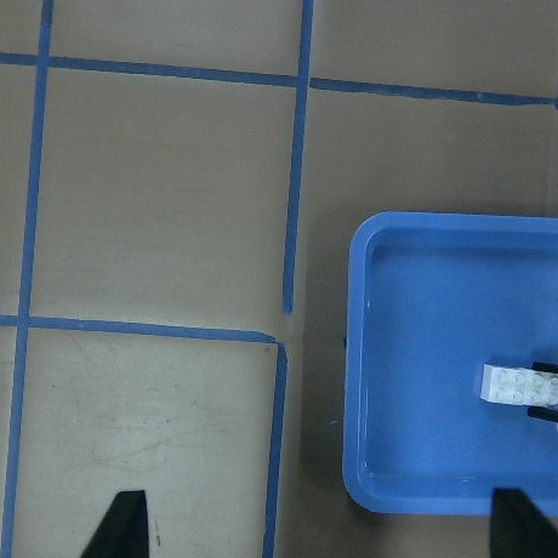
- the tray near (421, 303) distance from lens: 0.529 m
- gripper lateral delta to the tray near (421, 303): 0.119 m to the right
